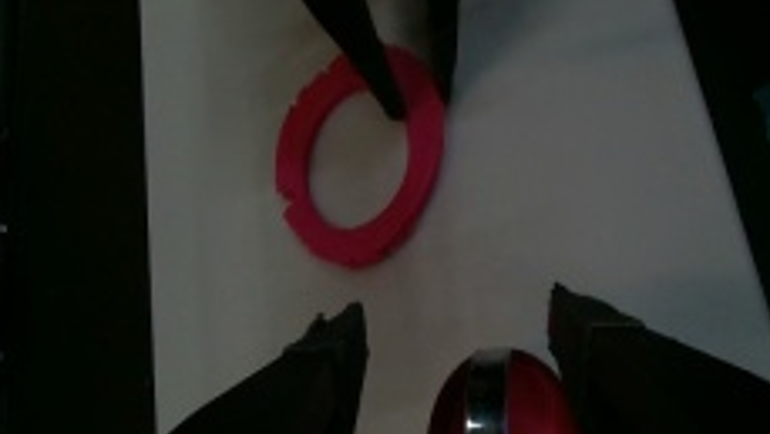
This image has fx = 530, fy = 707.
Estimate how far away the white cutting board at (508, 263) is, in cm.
25.0
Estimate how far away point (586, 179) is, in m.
0.23
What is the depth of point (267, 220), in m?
0.27
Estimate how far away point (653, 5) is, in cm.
23.4
